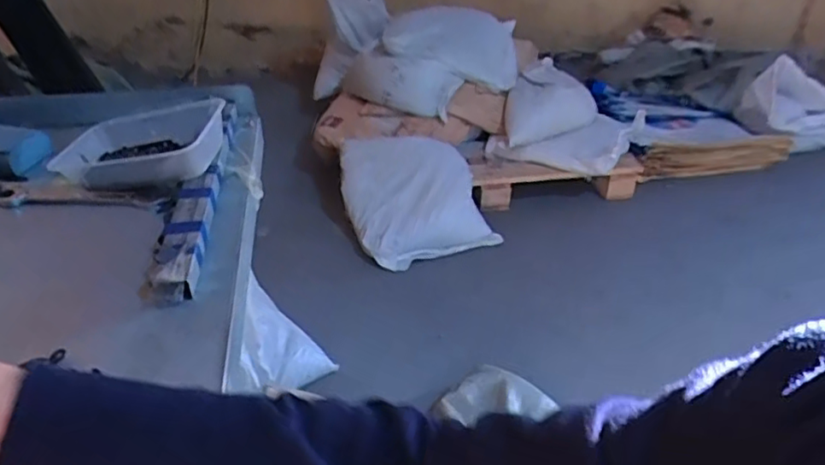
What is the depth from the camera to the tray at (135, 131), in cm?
63.9
